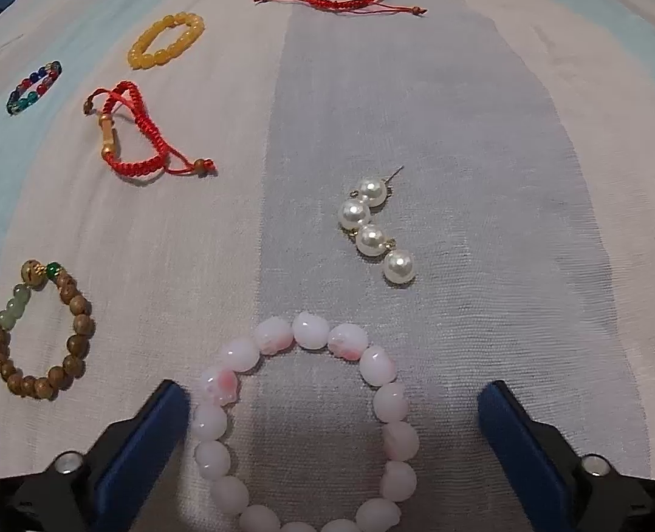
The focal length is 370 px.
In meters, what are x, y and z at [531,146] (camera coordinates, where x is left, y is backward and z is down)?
(-0.096, -0.153, -0.058)

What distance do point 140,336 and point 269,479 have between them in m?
0.066

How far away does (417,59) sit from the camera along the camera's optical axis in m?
0.186

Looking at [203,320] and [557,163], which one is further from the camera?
[557,163]

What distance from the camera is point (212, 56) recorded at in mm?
198

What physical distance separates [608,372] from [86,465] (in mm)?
162

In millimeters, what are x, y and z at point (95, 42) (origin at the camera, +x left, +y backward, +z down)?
(216, -251, -210)

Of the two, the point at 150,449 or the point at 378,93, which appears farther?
the point at 378,93

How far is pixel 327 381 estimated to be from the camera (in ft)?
0.363

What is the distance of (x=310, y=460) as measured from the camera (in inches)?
3.92

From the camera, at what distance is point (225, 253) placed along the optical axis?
0.132 m

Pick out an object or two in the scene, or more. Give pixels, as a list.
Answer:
- pink-white bead bracelet (306, 438)

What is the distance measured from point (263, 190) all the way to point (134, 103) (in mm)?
95

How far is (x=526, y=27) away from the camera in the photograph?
22.1 cm

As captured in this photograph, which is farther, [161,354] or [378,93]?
[378,93]

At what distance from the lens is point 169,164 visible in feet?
0.504

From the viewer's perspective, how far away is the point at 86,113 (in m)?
0.175

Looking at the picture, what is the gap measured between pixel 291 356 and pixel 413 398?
0.132 feet
